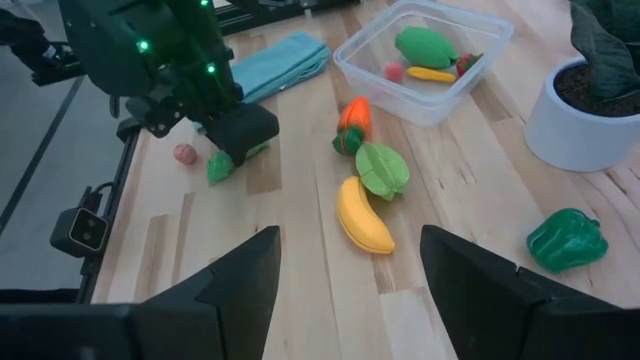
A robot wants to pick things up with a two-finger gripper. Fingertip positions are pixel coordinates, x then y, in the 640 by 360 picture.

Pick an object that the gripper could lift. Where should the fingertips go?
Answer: [[349, 172], [410, 164]]

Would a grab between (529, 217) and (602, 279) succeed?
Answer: Yes

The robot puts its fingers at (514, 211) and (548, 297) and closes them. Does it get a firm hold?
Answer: No

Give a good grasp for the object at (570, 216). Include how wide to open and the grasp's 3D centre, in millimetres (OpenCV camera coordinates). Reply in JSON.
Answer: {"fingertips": [[525, 221], [603, 276]], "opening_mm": 69, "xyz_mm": [213, 58, 287]}

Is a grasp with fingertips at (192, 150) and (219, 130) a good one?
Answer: No

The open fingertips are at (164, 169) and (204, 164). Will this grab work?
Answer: No

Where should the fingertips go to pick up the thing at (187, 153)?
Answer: [[173, 168], [202, 147]]

